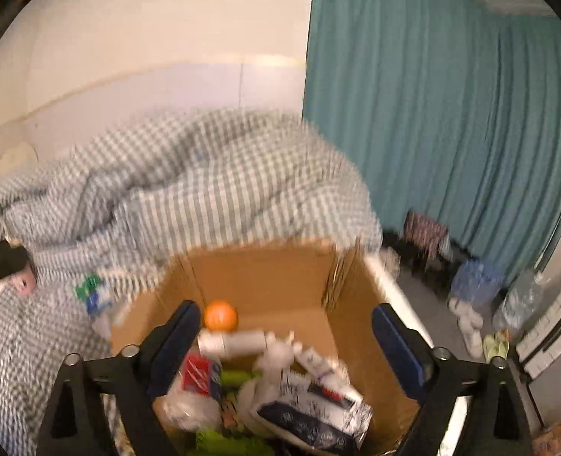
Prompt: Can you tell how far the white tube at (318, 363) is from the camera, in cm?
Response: 28.0

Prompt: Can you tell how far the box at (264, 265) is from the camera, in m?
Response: 0.330

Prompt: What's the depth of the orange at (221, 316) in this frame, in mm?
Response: 333

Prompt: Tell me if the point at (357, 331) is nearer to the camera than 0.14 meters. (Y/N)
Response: N

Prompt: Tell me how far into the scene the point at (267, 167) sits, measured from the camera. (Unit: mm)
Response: 440

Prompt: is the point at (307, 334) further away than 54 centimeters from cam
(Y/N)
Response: N

